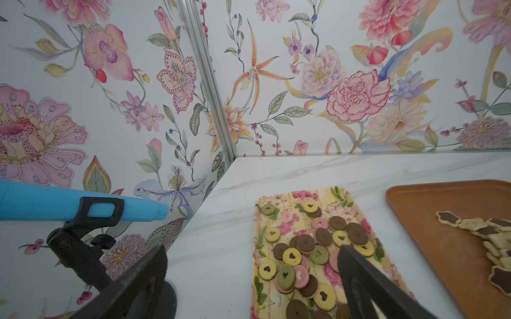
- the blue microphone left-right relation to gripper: Left
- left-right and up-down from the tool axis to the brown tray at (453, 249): 11.8 inches right, 5.9 inches down
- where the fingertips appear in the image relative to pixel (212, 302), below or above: Above
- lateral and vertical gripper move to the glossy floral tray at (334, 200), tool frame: 7.0 inches right, 6.8 inches down
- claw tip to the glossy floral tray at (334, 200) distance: 13.8 inches
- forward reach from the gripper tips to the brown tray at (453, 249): 4.6 inches
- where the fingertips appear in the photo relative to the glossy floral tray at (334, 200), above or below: Below
